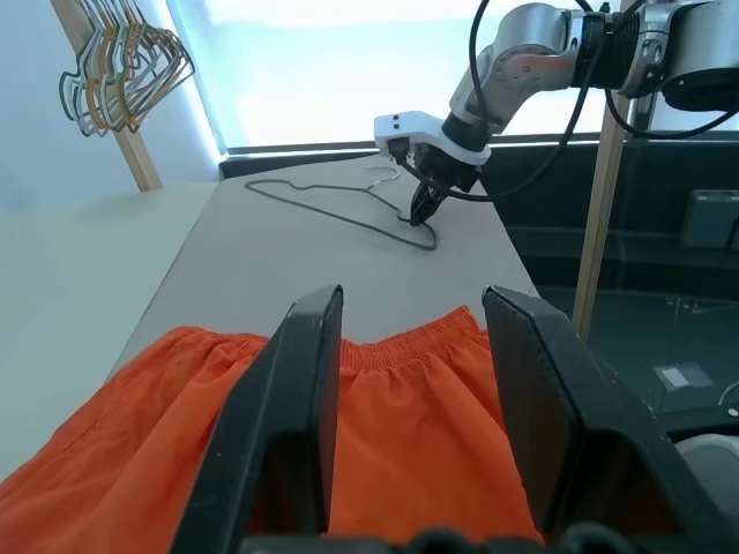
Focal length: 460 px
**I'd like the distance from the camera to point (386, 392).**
0.316 meters

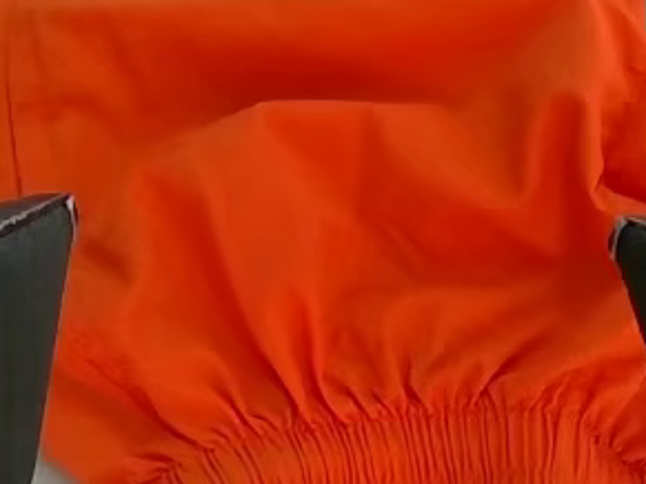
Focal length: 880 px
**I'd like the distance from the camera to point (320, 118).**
0.268 meters

